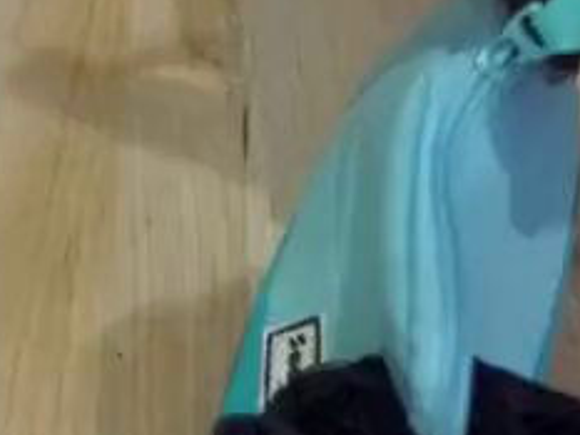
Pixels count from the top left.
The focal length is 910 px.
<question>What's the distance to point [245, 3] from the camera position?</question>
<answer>Roughly 39.5 centimeters from the viewpoint.</answer>
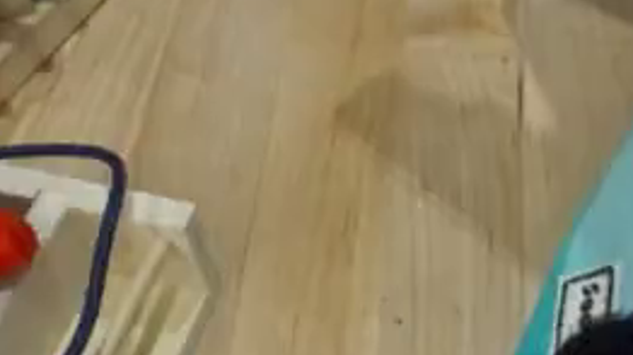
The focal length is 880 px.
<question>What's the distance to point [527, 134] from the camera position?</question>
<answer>Roughly 32.0 centimeters from the viewpoint.</answer>
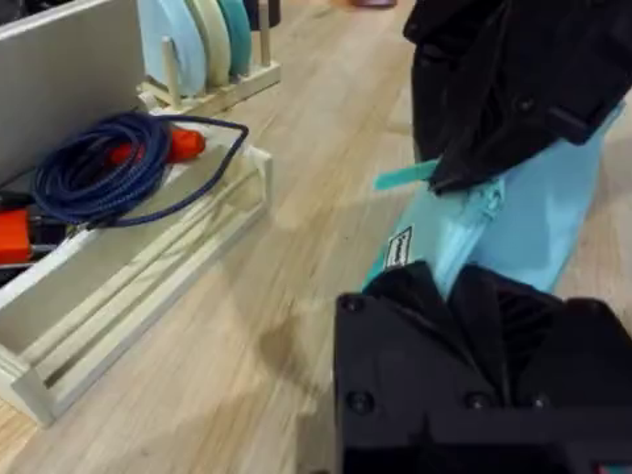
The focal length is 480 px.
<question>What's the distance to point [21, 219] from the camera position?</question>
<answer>Roughly 24.8 centimeters from the viewpoint.</answer>
